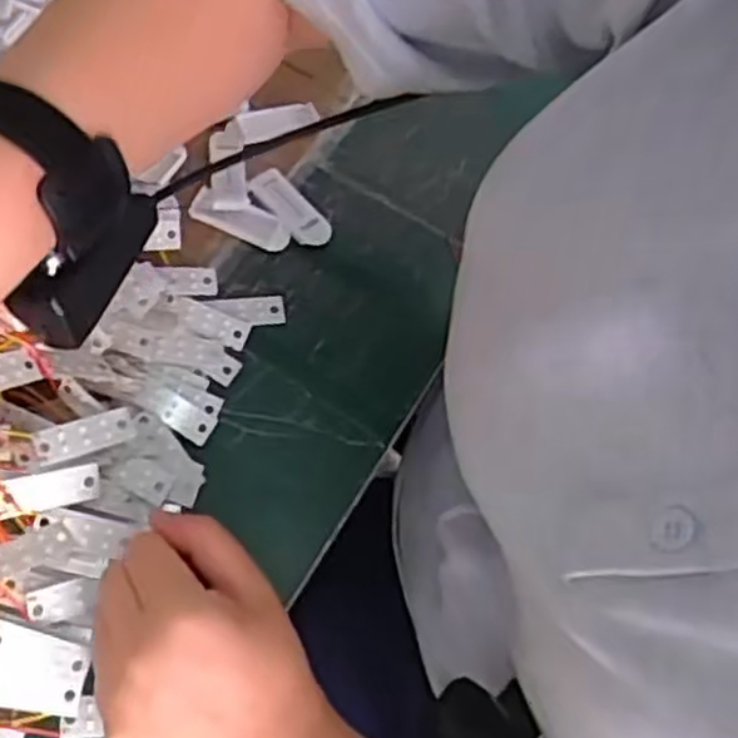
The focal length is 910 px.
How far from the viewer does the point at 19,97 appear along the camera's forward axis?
0.293 m

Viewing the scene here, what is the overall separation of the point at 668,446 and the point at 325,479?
0.711 feet

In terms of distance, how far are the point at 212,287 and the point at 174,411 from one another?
7.7 centimetres

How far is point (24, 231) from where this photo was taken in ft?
0.964

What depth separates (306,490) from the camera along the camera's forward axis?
17.92 inches

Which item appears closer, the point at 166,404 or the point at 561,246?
the point at 561,246

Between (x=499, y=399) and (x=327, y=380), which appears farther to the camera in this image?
(x=327, y=380)

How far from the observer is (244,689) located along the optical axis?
36.1cm

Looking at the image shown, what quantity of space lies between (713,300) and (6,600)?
0.302 metres

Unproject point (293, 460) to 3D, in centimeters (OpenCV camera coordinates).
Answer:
(-3.9, 4.5, 46.0)

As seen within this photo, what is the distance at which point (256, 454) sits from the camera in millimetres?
457

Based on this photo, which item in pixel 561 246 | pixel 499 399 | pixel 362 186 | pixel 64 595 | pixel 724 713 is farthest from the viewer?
pixel 362 186

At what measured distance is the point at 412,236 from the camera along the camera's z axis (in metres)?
0.531

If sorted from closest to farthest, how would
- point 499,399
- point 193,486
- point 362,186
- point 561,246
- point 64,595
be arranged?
point 561,246 → point 499,399 → point 64,595 → point 193,486 → point 362,186

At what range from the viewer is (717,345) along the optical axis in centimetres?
25.3

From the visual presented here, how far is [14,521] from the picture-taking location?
38.5cm

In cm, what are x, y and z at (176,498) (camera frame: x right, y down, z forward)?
(-9.3, 6.2, 43.4)

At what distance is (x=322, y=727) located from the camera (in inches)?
14.80

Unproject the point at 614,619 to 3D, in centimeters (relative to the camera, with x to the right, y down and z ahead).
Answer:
(6.7, 7.0, 27.7)

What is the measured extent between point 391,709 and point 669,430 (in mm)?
285

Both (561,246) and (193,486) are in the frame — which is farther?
(193,486)

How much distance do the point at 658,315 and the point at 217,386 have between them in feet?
0.844

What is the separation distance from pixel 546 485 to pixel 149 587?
166 mm
